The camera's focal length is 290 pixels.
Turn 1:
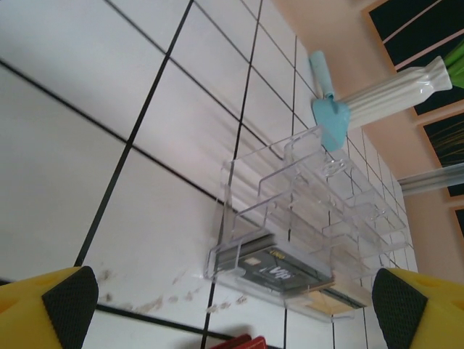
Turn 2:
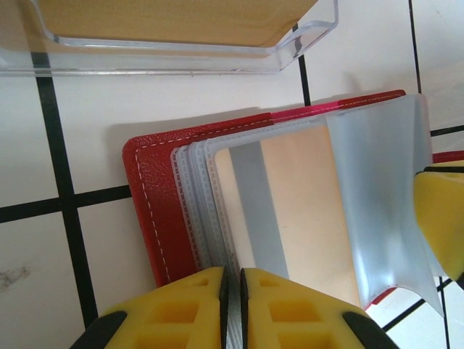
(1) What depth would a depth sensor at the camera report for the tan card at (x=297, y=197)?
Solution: About 10.8 cm.
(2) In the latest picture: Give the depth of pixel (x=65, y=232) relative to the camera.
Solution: About 8.0 cm.
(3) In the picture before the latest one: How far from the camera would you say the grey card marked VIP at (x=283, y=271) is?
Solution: About 22.8 cm.
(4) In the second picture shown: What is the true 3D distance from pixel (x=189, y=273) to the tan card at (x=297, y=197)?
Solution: About 4.8 cm.
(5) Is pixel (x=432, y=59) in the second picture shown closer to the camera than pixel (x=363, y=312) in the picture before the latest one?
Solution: Yes.
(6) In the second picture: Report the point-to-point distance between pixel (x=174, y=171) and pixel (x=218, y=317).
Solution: About 4.5 cm.
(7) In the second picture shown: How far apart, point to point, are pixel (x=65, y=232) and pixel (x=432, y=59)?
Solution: About 22.8 cm.
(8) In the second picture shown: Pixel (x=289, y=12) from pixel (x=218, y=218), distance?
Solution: About 6.9 cm.
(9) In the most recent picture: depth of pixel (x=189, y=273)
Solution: About 9.1 cm.
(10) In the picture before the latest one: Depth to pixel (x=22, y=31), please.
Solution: About 16.4 cm.
